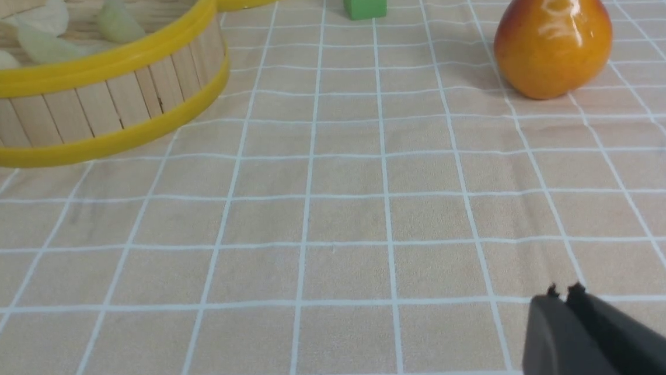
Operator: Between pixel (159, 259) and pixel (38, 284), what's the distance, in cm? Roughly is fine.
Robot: approximately 6 cm
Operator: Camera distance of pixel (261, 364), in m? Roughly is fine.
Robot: approximately 0.25 m
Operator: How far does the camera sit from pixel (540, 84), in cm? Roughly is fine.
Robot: approximately 38 cm
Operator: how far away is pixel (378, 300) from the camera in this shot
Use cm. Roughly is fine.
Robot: approximately 27 cm
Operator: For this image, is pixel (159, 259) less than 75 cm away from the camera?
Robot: yes
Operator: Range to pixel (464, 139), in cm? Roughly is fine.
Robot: approximately 37 cm
